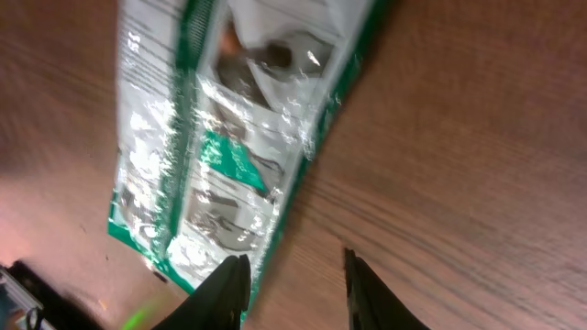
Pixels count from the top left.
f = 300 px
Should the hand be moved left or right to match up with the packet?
left
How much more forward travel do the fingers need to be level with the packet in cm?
6.7 centimetres
